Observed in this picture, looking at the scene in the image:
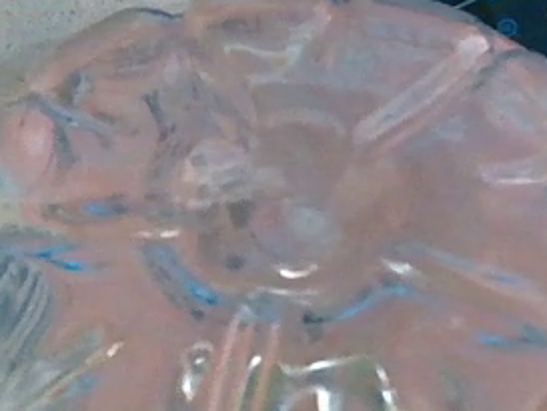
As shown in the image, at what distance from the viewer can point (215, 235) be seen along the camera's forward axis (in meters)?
0.079

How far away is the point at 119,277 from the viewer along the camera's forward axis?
0.075m

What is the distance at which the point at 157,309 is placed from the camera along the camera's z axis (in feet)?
0.236

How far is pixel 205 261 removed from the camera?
76mm

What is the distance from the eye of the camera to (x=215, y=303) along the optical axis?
72mm

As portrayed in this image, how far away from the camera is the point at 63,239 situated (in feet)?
0.259

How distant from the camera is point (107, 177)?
8.5cm

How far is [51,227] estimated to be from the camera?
80mm

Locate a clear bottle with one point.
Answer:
(293, 299)
